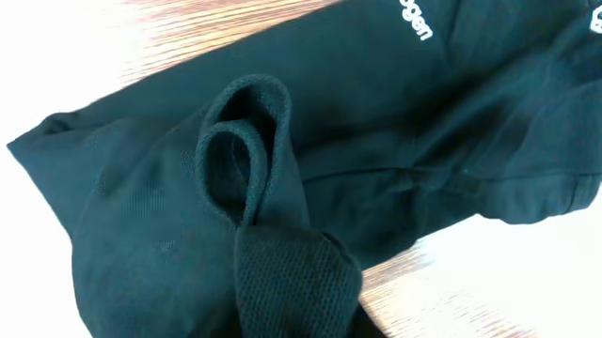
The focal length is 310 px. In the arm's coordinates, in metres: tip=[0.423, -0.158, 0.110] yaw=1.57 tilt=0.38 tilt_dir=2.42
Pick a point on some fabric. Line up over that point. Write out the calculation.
Fabric: pixel (237, 183)
Going straight down, the gripper lands at: (298, 277)
Gap right in the picture ~ -0.016 m
Gap up in the picture ~ 0.024 m
Picture right, in the arm's axes = (cos(yaw), sin(yaw)) = (cos(1.57), sin(1.57)) = (0.001, 1.000)
Picture up, in the arm's axes = (-sin(yaw), cos(yaw)) = (-1.000, 0.001)
Move = gap right * picture right + gap up * picture up = -0.016 * (0.001, 1.000) + 0.024 * (-1.000, 0.001) = (-0.024, -0.016) m
Goal = tip + move = (0.423, -0.158) + (-0.024, -0.016) = (0.399, -0.174) m
Distance to move = sqrt((-0.024)**2 + (-0.016)**2) = 0.029 m
Lined up before the move (within 0.02 m)? 0.029 >= 0.02, so no
